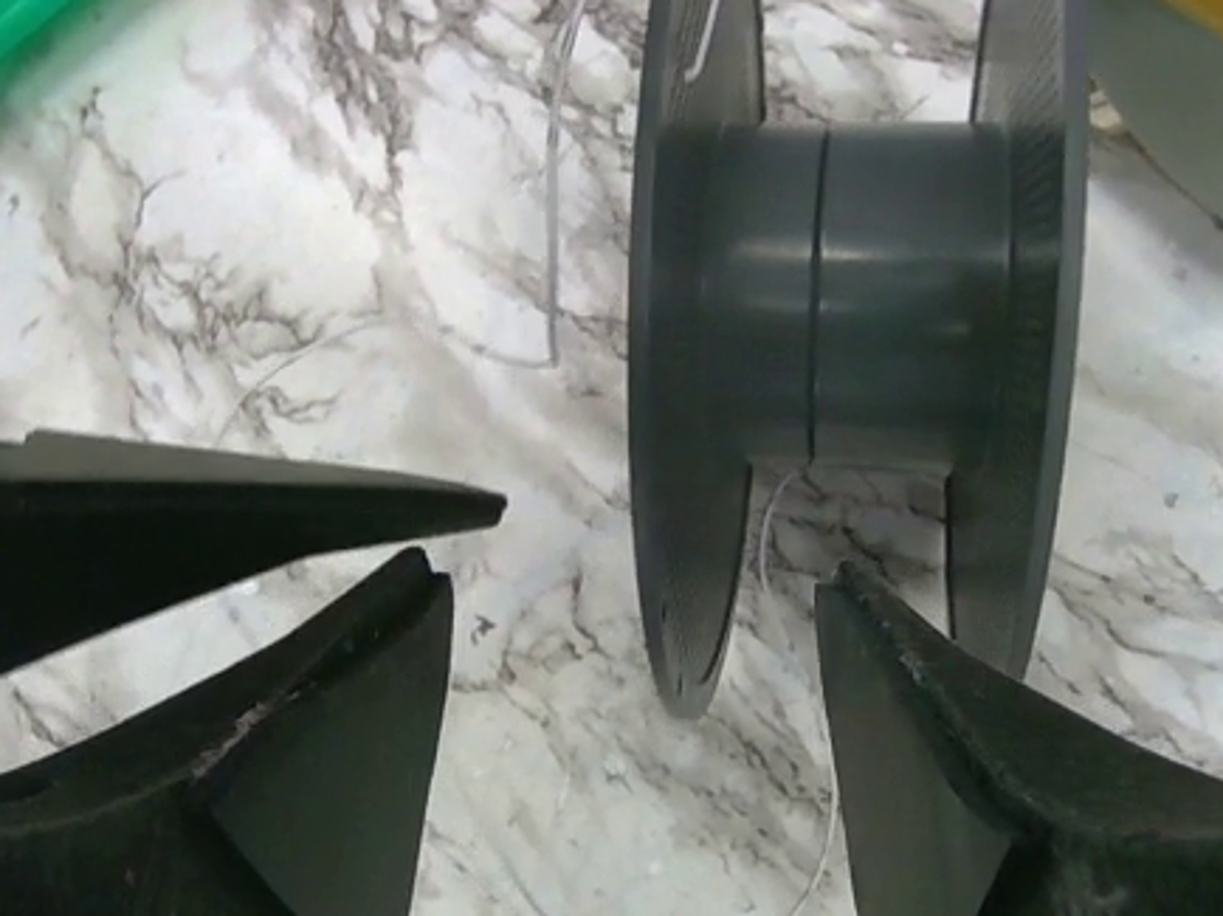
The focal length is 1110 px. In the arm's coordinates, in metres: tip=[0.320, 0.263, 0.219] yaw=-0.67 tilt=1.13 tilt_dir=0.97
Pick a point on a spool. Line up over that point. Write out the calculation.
Spool: pixel (852, 294)
Going straight down, the gripper lands at: (693, 632)
Offset right in the picture ≈ 0.034 m
Offset up in the picture ≈ 0.067 m
Picture right, in the arm's axes = (cos(yaw), sin(yaw)) = (cos(-0.67), sin(-0.67)) = (0.784, -0.621)
Picture up, in the arm's axes = (-sin(yaw), cos(yaw)) = (0.621, 0.784)
Move = offset right × picture right + offset up × picture up = 0.034 × (0.784, -0.621) + 0.067 × (0.621, 0.784) = (0.068, 0.031) m
Target = tip + move = (0.320, 0.263) + (0.068, 0.031) = (0.388, 0.294) m
Distance to move = √(0.068² + 0.031²) = 0.075 m
Lined up already (within 0.02 m)? 0.075 ≥ 0.02, so no
